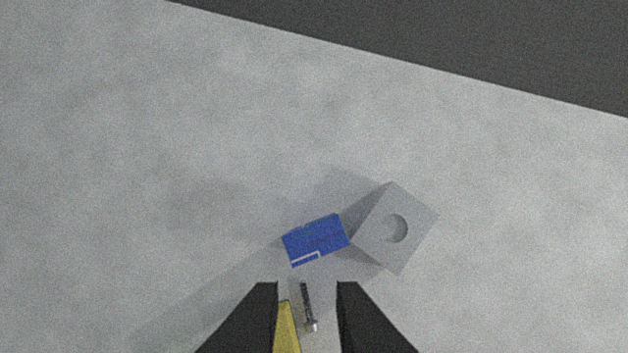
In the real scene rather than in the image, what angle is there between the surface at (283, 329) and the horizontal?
0 degrees.
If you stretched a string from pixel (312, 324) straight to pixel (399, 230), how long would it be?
15.9 centimeters.
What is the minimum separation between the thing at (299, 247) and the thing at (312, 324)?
3.5 centimeters.
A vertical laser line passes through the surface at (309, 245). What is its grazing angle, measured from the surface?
90 degrees.
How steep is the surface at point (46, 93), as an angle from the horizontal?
0 degrees.
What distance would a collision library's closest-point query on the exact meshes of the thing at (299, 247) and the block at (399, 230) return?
0.4 centimeters.
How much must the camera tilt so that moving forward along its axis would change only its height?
6 degrees.
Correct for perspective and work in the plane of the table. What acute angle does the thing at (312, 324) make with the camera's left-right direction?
77 degrees.
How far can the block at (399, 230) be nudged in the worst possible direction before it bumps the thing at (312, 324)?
7.6 centimeters.
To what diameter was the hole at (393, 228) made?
3.4 centimeters.
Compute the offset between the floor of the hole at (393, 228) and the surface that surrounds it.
0.9 centimeters.
